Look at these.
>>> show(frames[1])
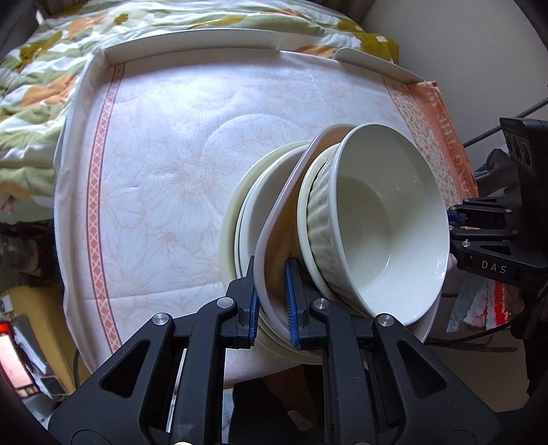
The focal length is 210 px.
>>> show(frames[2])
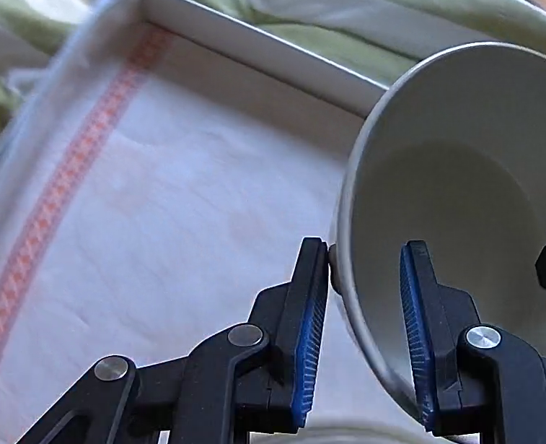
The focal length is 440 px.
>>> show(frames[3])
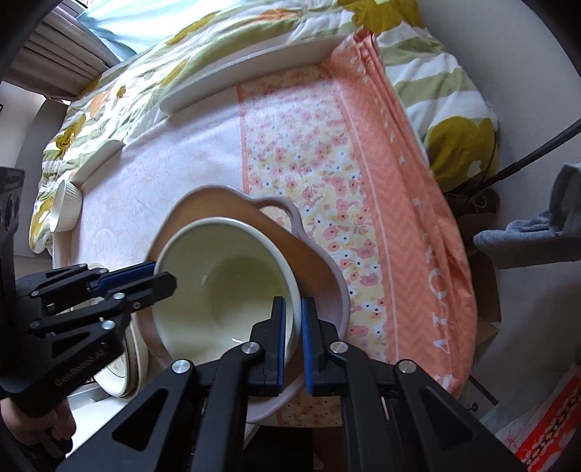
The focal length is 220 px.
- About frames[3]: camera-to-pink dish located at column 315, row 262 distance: 5 inches
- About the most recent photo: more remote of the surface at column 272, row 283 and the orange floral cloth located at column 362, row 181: The orange floral cloth located at column 362, row 181
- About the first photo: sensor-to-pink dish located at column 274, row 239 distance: 4 inches
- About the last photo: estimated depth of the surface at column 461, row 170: 13 inches
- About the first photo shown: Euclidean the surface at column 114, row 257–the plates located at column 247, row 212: 5 inches
